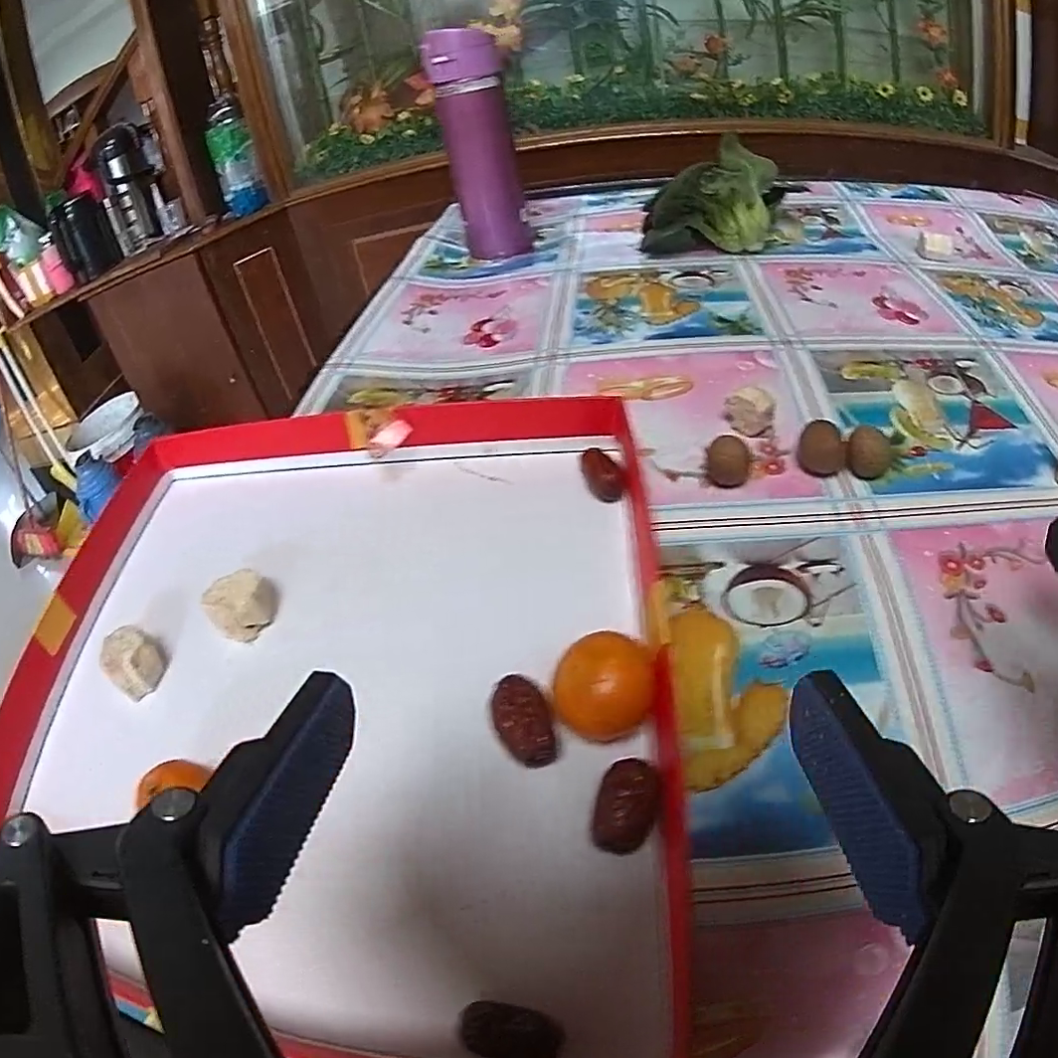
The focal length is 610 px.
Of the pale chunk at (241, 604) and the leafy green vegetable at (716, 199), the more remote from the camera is the leafy green vegetable.
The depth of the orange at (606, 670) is 17.3 centimetres.
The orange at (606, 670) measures 3.0 centimetres across.
